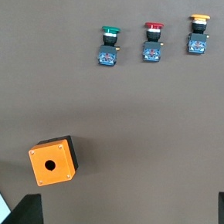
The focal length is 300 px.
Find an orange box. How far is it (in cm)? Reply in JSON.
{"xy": [53, 161], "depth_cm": 61.2}
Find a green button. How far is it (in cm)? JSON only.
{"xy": [109, 48], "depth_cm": 60.9}
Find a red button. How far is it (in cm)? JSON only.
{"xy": [152, 43], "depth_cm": 60.7}
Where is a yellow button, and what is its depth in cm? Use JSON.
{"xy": [197, 36], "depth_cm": 60.9}
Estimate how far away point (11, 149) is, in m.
0.66
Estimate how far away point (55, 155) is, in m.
0.60
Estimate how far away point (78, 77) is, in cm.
64.0
